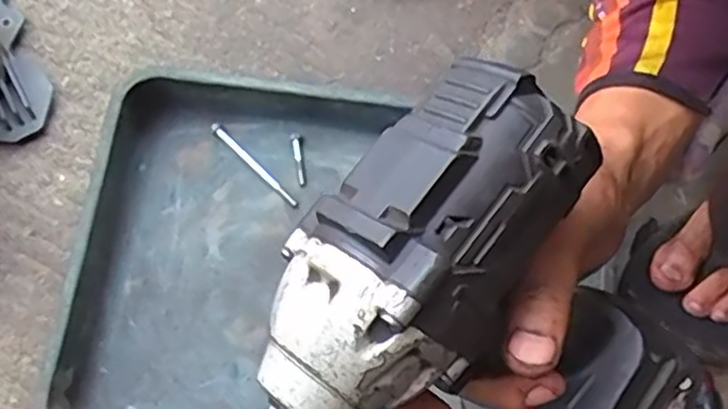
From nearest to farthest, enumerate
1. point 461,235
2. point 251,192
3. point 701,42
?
point 461,235 < point 701,42 < point 251,192

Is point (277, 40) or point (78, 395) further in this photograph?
point (277, 40)

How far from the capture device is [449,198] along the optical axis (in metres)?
0.209

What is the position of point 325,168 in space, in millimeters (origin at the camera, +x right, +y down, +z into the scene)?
(-30, -27, 528)

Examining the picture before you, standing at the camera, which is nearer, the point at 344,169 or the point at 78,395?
the point at 78,395

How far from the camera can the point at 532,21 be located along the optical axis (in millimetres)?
574

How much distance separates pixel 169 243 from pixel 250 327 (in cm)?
9.0

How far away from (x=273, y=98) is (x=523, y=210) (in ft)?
1.104

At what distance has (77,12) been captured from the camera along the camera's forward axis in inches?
22.16

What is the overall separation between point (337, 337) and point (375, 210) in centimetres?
3.9

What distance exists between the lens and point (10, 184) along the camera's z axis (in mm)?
522

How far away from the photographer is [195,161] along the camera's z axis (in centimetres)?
53.0

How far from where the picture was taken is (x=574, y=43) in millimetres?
572

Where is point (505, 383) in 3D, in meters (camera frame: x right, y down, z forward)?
(0.052, 0.066, 0.261)

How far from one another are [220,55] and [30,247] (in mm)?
209

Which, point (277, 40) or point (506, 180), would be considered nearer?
point (506, 180)

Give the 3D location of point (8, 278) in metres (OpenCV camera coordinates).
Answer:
(-0.264, 0.055, 0.501)

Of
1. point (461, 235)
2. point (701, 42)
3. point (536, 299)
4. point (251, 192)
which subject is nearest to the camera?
point (461, 235)

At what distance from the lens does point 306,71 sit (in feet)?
1.815

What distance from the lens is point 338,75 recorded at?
55.4cm

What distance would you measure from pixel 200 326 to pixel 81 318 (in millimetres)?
82

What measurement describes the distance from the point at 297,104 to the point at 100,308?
0.673 ft

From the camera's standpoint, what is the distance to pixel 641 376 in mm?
319
